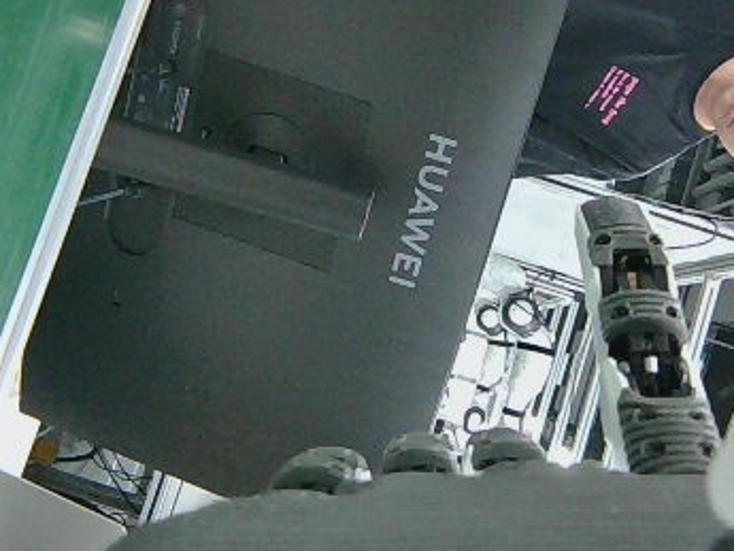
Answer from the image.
Q1. depth of the spot at 322,503
Options: 18 centimeters | 10 centimeters | 6 centimeters
A1. 10 centimeters

Q2. What distance separates the spot at 354,79 from the camera?
Options: 27 centimeters | 64 centimeters | 42 centimeters
A2. 64 centimeters

Q3. Which is nearer to us in this shot, the spot at 647,494 or the spot at 145,118?
Options: the spot at 647,494 | the spot at 145,118
A3. the spot at 647,494

Q4. the camera and the spot at 522,541 less than 20 centimeters apart?
Options: Yes | No
A4. Yes

Q5. What's the straight distance from the spot at 522,541 over to the spot at 145,118?
Options: 334 centimeters | 111 centimeters | 64 centimeters | 192 centimeters
A5. 64 centimeters

